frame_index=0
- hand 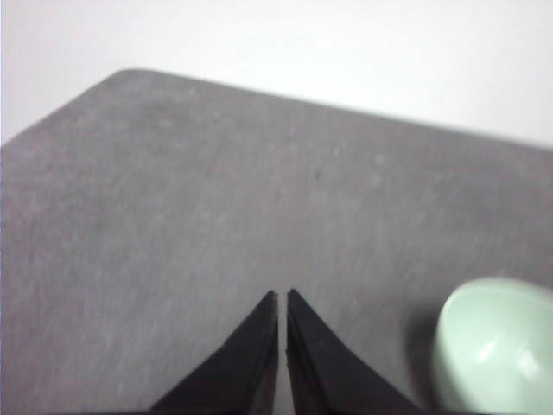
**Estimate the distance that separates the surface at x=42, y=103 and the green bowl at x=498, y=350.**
31.6 in

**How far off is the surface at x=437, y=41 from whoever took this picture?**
26.0 in

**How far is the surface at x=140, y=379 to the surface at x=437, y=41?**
26.2 in

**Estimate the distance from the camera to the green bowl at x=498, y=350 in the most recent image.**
11.6 in

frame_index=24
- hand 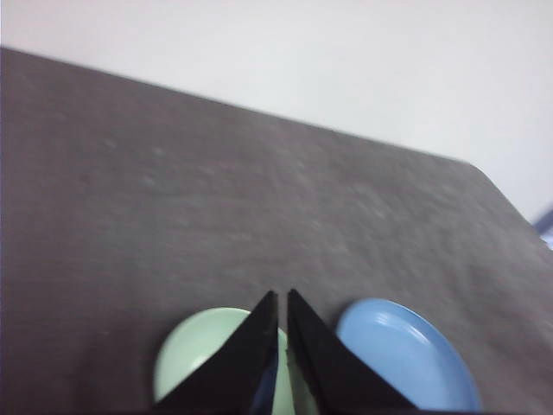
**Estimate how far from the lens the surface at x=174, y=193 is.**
21.3 in

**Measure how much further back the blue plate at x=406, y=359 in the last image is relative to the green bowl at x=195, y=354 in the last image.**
5.4 in

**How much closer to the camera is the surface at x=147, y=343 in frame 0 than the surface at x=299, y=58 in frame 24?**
20.1 in

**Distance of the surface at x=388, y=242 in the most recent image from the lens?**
27.2 in

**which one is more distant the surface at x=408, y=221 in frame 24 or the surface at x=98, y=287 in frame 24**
the surface at x=408, y=221 in frame 24

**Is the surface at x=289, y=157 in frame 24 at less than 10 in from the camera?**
no

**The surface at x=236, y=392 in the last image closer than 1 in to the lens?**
no

